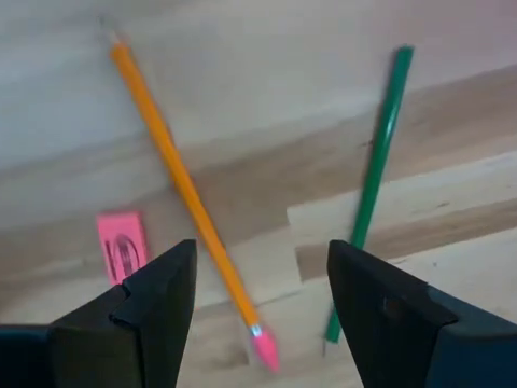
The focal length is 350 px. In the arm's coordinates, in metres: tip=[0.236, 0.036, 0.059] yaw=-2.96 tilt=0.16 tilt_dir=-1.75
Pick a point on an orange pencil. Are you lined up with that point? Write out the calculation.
Orange pencil: pixel (186, 199)
Where the gripper would land: (248, 205)
Error right in the image ≈ -0.032 m
Error up in the image ≈ 0.004 m
Image right, in the arm's axes = (cos(yaw), sin(yaw)) = (cos(-2.96), sin(-2.96)) = (-0.984, -0.181)
Image up, in the arm's axes = (-sin(yaw), cos(yaw)) = (0.181, -0.984)
Move = error right × image right + error up × image up = -0.032 × (-0.984, -0.181) + 0.004 × (0.181, -0.984) = (0.032, 0.002) m
Target = tip + move = (0.236, 0.036) + (0.032, 0.002) = (0.268, 0.038) m
Distance to move = √(0.032² + 0.002²) = 0.032 m
Lined up (within 0.02 m)? 0.032 ≥ 0.02, so no
